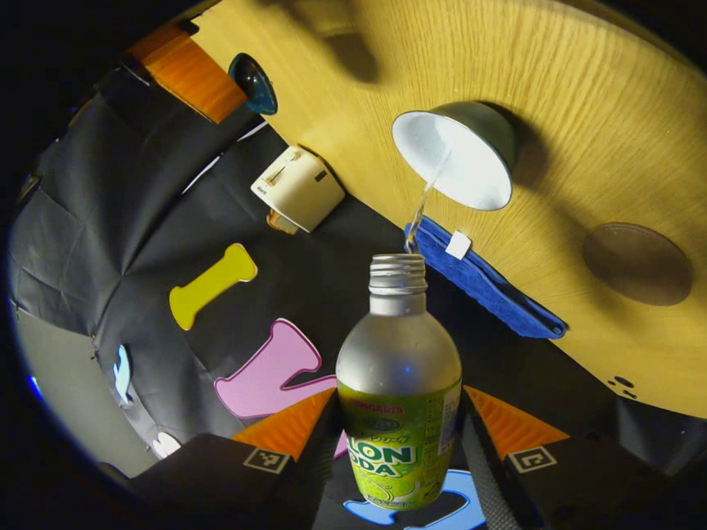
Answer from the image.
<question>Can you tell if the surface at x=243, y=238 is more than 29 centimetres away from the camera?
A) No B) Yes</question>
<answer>B) Yes</answer>
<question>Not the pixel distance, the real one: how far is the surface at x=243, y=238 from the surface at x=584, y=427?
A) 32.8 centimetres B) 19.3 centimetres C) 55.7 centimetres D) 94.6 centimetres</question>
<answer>D) 94.6 centimetres</answer>
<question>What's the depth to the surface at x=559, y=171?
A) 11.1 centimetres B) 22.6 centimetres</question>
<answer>A) 11.1 centimetres</answer>
